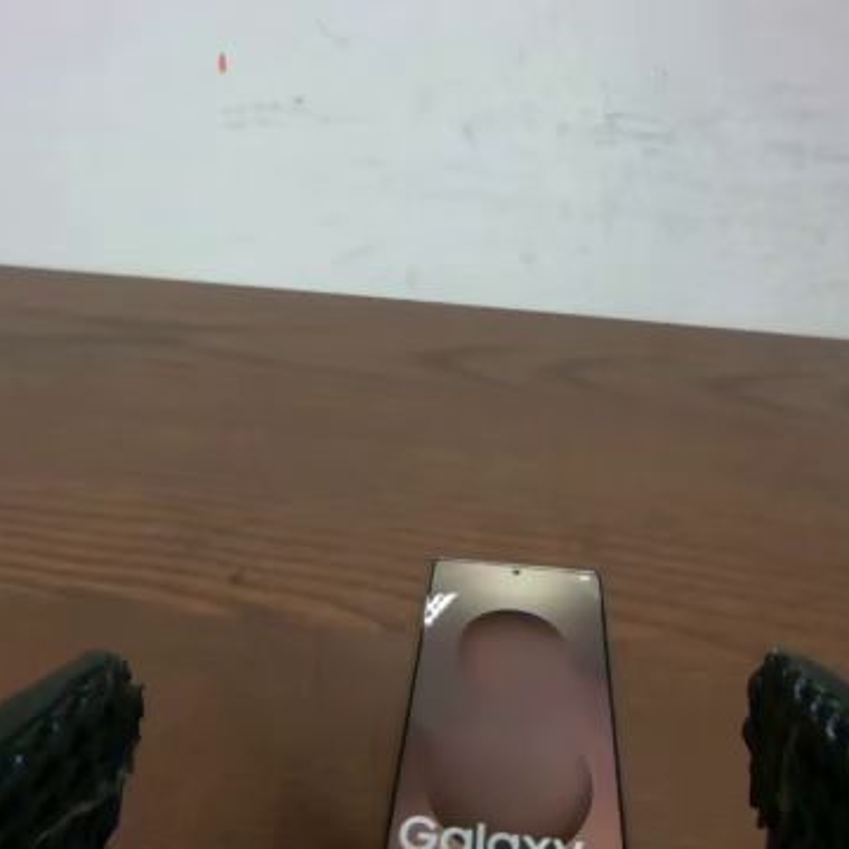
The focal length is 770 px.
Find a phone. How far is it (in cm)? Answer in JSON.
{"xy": [508, 781], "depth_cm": 25.5}
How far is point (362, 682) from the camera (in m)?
0.297
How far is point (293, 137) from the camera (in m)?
0.561
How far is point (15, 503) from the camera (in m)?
0.373
